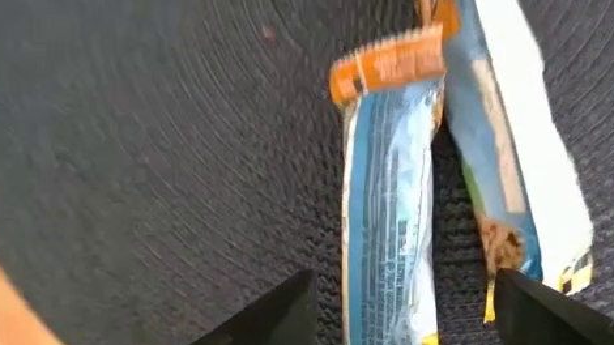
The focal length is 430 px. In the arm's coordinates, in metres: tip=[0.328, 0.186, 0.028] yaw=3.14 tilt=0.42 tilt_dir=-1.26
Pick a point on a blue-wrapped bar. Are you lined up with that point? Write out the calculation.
Blue-wrapped bar: at (391, 238)
Spot straight below the gripper: (405, 281)
Error right in the image ≈ -0.003 m
Error up in the image ≈ 0.012 m
Image right, in the arm's axes = (cos(yaw), sin(yaw)) = (cos(3.14), sin(3.14)) = (-1.000, 0.002)
Image up, in the arm's axes = (-sin(yaw), cos(yaw)) = (-0.002, -1.000)
Move = error right * image right + error up * image up = -0.003 * (-1.000, 0.002) + 0.012 * (-0.002, -1.000) = (0.003, -0.012) m
New position = tip + move = (0.328, 0.186) + (0.003, -0.012) = (0.331, 0.174) m
Distance to move = sqrt(0.003^2 + (-0.012)^2) = 0.012 m
Lined up (within 0.02 m)? 0.012 < 0.02, so yes
